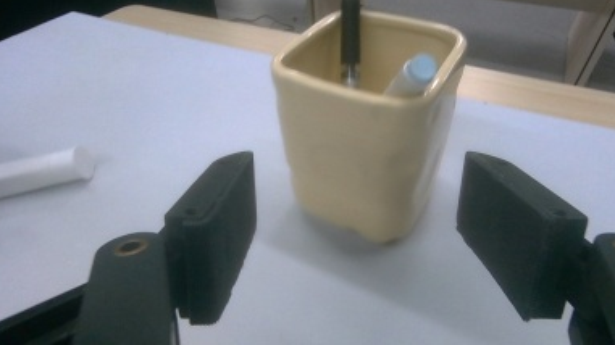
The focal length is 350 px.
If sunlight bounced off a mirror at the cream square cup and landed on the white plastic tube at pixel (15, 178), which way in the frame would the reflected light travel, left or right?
left
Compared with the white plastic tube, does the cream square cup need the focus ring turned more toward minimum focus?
yes
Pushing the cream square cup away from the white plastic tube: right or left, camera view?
right
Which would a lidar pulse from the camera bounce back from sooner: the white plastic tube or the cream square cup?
the cream square cup
